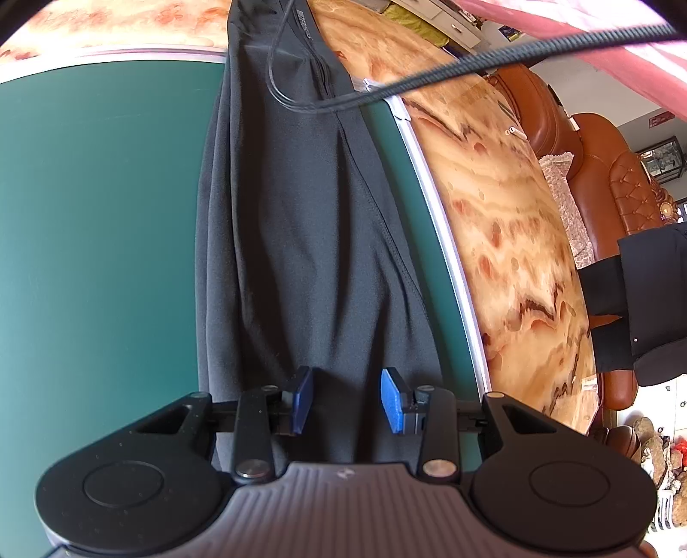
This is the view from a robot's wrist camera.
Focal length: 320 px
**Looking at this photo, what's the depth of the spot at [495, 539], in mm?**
roughly 38 mm

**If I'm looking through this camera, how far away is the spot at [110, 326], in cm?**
roughly 11.8 cm

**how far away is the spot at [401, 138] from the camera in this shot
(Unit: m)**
roughly 0.279 m

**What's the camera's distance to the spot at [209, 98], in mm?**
roughly 172 mm

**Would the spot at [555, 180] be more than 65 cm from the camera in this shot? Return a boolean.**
true

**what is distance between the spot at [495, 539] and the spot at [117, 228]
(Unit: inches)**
roughly 7.2 in

